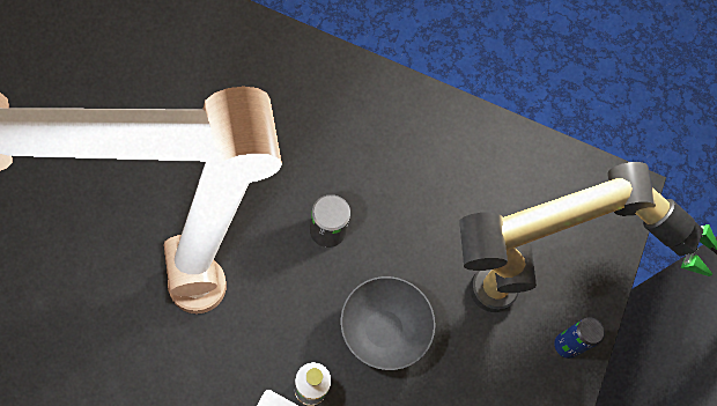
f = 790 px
**Question:** Which one's nearer, the can at pixel (330,220) or the surface at (569,93)?
**Answer:** Of the can at pixel (330,220) and the surface at (569,93), the one in front from the camera's view is the can at pixel (330,220).

**Question:** What's the z-distance of the bowl at pixel (387,323) from the camera?
**Answer:** The bowl at pixel (387,323) lies at roughly 1.54 metres from the camera.

**Question:** Give me the range from the camera to the bottle at pixel (312,384).
**Answer:** The bottle at pixel (312,384) lies at roughly 1.34 metres from the camera.

**Question:** What's the straight distance from the surface at (685,251) over to the bowl at pixel (387,323)?
**Answer:** The segment joining the surface at (685,251) and the bowl at pixel (387,323) has a length of 0.57 metres.

**Question:** Which of these is closer to the viewer: the surface at (685,251) or the surface at (2,118)?
**Answer:** In the depth comparison of the surface at (685,251) and the surface at (2,118), the closer one is the surface at (2,118).

